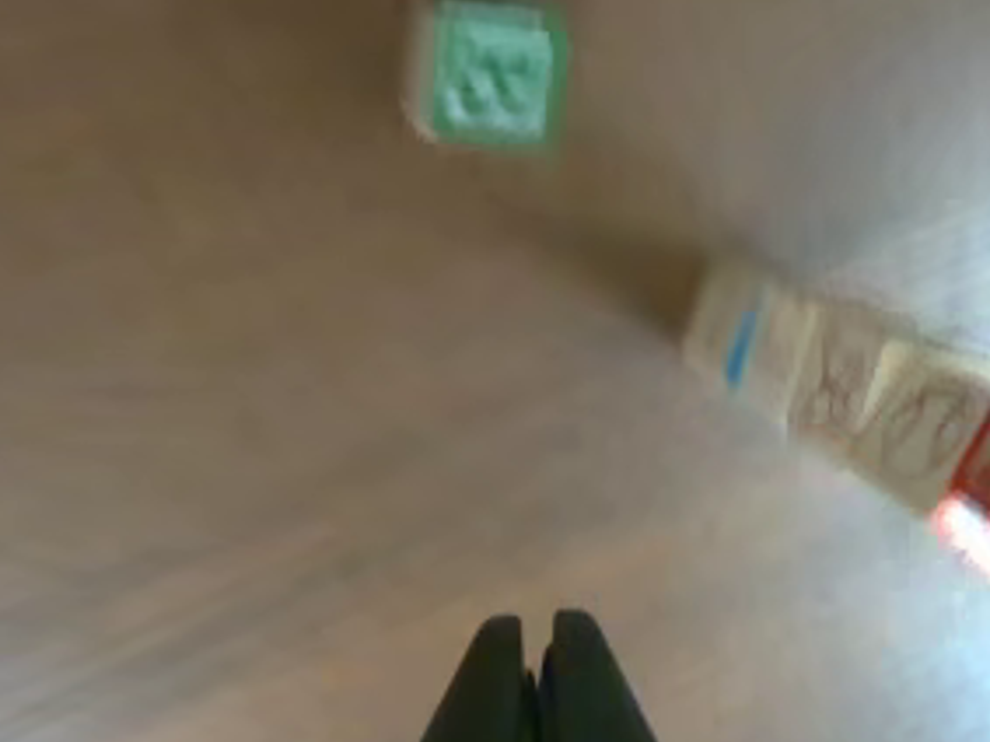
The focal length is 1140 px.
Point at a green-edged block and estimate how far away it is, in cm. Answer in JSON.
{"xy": [488, 78], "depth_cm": 24.8}
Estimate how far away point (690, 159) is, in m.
0.296
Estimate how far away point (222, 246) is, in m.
0.270
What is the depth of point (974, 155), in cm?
31.8
